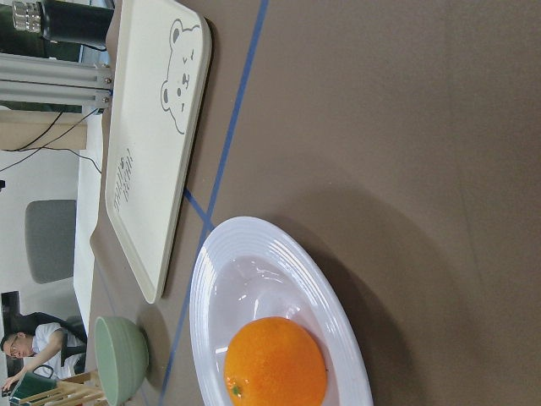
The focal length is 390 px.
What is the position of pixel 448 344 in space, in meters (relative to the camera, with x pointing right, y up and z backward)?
(0.092, -0.074, -0.201)

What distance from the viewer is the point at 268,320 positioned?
0.277 m

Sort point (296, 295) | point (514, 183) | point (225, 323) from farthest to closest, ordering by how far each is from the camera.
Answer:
point (225, 323) → point (296, 295) → point (514, 183)

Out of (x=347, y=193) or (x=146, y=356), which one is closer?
(x=347, y=193)

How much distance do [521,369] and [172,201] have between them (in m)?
0.358

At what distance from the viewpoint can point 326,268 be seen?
0.886ft

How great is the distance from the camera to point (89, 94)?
24.99 inches

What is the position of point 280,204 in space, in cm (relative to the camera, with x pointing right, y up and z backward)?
(0.8, -0.2, -30.8)

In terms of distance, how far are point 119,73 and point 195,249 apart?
1.065ft

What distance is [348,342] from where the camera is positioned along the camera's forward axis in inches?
8.22

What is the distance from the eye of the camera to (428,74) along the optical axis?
0.655ft

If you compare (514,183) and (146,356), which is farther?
(146,356)

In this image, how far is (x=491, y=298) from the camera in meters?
0.182

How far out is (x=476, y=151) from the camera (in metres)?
0.183

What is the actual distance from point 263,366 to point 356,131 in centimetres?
16.0

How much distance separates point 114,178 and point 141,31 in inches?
10.23

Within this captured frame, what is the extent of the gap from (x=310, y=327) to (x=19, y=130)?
1266 millimetres

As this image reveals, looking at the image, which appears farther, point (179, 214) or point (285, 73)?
point (179, 214)

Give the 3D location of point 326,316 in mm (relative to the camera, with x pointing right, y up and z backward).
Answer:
(32, -66, -225)

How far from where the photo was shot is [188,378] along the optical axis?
48.5cm

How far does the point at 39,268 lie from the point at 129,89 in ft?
6.007

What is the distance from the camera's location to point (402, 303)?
222 mm

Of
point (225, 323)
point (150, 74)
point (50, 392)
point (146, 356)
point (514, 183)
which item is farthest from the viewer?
point (50, 392)
